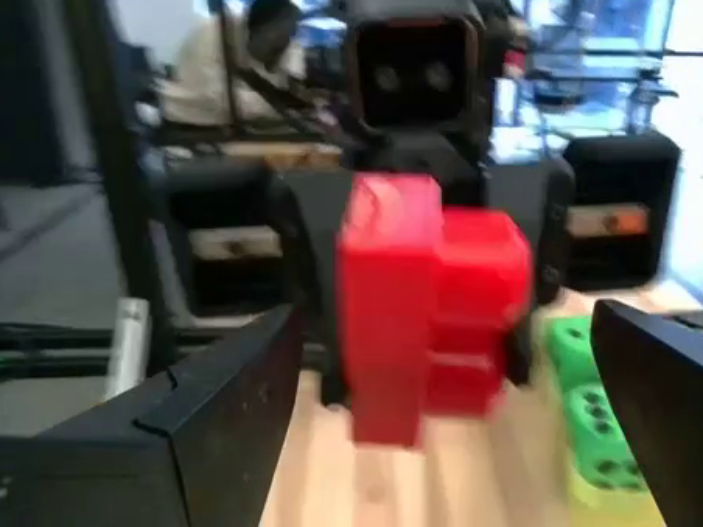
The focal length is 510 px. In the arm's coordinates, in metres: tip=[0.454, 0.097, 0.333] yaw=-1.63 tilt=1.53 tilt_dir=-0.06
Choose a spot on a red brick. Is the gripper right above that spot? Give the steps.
Red brick: at (430, 310)
Where the gripper would land: (460, 331)
Gap right in the picture ≈ -0.007 m
Gap up in the picture ≈ -0.002 m
Picture right, in the arm's axes = (cos(yaw), sin(yaw)) = (cos(-1.63), sin(-1.63)) = (-0.059, -0.998)
Picture up, in the arm's axes = (-sin(yaw), cos(yaw)) = (0.998, -0.059)
Move = gap right × picture right + gap up × picture up = -0.007 × (-0.059, -0.998) + (-0.002) × (0.998, -0.059) = (-0.002, 0.007) m
New position = tip + move = (0.454, 0.097) + (-0.002, 0.007) = (0.452, 0.104) m
Distance to move = √((-0.002)² + 0.007²) = 0.007 m
Lined up (within 0.02 m)? 0.007 < 0.02, so yes
